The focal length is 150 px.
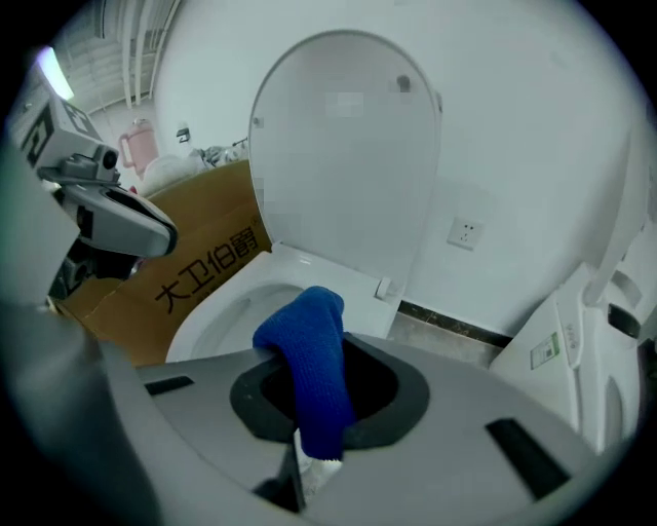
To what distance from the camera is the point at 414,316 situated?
2.102 ft

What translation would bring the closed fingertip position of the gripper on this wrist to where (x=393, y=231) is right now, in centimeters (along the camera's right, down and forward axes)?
(9.8, -9.2, 11.1)

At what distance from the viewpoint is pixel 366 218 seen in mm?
233

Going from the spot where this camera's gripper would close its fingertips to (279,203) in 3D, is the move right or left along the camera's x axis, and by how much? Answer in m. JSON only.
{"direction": "left", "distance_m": 0.109}

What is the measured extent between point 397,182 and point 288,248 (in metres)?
0.29

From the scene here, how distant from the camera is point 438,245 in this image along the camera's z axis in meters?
0.42

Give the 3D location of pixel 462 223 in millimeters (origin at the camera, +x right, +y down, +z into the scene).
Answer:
(356, -94, 345)

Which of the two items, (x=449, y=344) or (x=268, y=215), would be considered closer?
(x=268, y=215)

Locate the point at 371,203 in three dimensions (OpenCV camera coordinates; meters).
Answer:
(0.057, -0.079, 0.216)

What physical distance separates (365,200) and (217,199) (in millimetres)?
388

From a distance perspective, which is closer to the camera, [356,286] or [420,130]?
[420,130]

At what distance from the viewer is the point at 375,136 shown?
16.1 centimetres

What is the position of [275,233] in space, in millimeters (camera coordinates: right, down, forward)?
(-149, -64, 394)

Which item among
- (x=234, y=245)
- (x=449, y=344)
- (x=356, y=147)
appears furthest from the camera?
(x=449, y=344)

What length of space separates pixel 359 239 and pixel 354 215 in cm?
4.4

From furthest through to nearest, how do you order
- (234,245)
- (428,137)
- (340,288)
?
(234,245)
(340,288)
(428,137)

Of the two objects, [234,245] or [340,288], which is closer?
[340,288]

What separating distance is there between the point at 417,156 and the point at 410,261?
0.15 metres

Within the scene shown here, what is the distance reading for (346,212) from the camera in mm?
248

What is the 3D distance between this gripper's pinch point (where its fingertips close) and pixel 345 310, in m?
0.16

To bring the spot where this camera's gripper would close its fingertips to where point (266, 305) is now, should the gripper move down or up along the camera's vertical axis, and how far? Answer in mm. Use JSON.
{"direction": "down", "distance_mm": 80}

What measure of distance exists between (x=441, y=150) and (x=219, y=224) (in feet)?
2.01

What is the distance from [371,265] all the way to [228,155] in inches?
22.67

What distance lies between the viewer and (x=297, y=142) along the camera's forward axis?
0.22 m

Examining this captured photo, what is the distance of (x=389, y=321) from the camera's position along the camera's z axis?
23.8 centimetres

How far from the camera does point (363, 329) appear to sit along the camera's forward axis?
233 millimetres

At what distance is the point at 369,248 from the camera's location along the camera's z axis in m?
0.26
